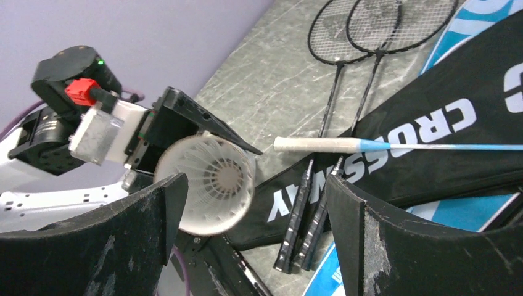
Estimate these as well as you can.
- If you ran a tape measure from the lens to each object, which of the light-blue racket or the white feather shuttlecock would give the smaller reading?
- The white feather shuttlecock.
- Rotate this picture by 180°. Which side is the white feather shuttlecock on relative to the light-blue racket, right or left?
- Right.
- Would packing the light-blue racket away shrink the tally of items left of the gripper in the camera's view?
- No.
- Which wording, farther from or closer to, turns 'the white feather shuttlecock is ___ the lens than the light-blue racket' into an incorrect statement?
- Farther from.
